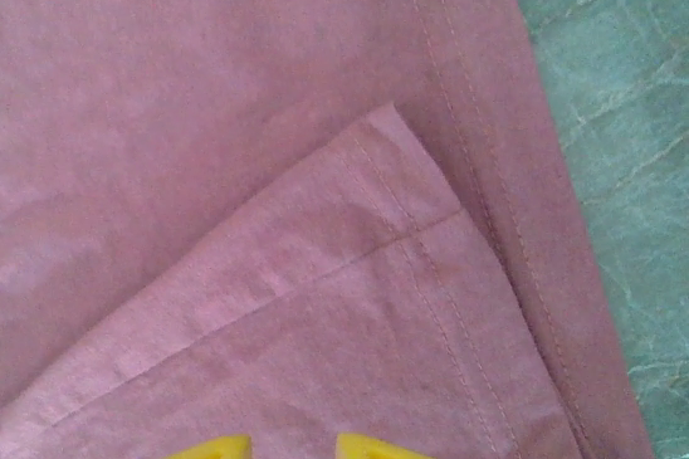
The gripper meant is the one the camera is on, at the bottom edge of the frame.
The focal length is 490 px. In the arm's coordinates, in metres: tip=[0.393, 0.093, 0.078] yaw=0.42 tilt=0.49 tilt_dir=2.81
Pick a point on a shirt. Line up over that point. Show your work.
Shirt: at (299, 315)
Spot straight below the gripper: (362, 366)
Offset right in the picture ≈ -0.020 m
Offset up in the picture ≈ 0.014 m
Picture right, in the arm's axes = (cos(yaw), sin(yaw)) = (cos(0.42), sin(0.42)) = (0.913, 0.408)
Picture up, in the arm's axes = (-sin(yaw), cos(yaw)) = (-0.408, 0.913)
Move = offset right × picture right + offset up × picture up = -0.020 × (0.913, 0.408) + 0.014 × (-0.408, 0.913) = (-0.024, 0.005) m
Goal = tip + move = (0.393, 0.093) + (-0.024, 0.005) = (0.369, 0.098) m
Length of the move = √((-0.024)² + 0.005²) = 0.025 m
Lined up before the move (within 0.02 m)? 0.025 ≥ 0.02, so no
